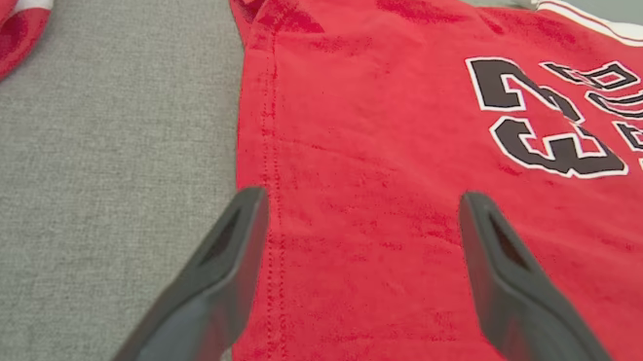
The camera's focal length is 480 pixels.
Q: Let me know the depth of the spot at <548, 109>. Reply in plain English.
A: Measured from the camera, the spot at <548, 109> is 277 mm away.
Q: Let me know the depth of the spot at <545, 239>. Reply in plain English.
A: Measured from the camera, the spot at <545, 239> is 213 mm away.
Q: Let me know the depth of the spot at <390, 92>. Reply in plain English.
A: Measured from the camera, the spot at <390, 92> is 269 mm away.
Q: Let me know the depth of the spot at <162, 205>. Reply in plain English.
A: Measured from the camera, the spot at <162, 205> is 194 mm away.
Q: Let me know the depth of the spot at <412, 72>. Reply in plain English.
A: Measured from the camera, the spot at <412, 72> is 288 mm away.
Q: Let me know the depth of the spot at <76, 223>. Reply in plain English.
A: Measured from the camera, the spot at <76, 223> is 182 mm away.
